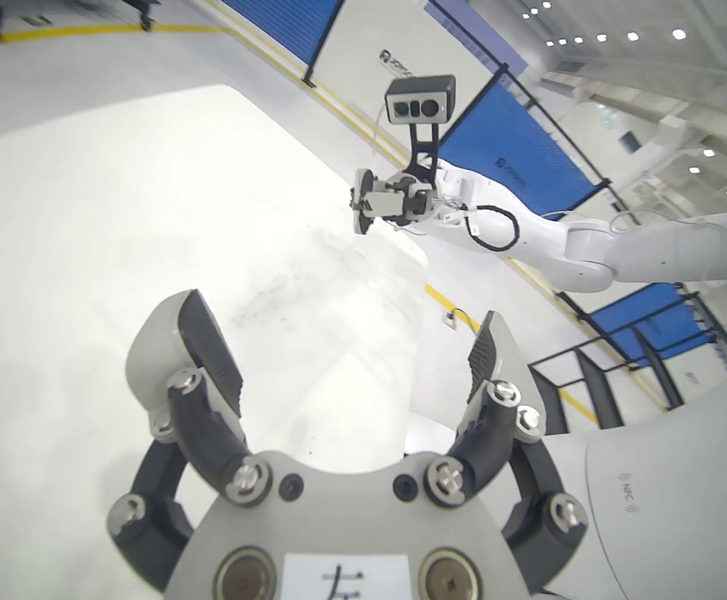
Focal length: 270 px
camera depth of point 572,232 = 0.43 m.
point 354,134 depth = 2.61 m.
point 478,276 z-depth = 2.49 m.
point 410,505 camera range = 0.06 m.
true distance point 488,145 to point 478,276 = 1.30 m.
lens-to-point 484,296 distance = 2.35 m.
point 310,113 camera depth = 2.31 m.
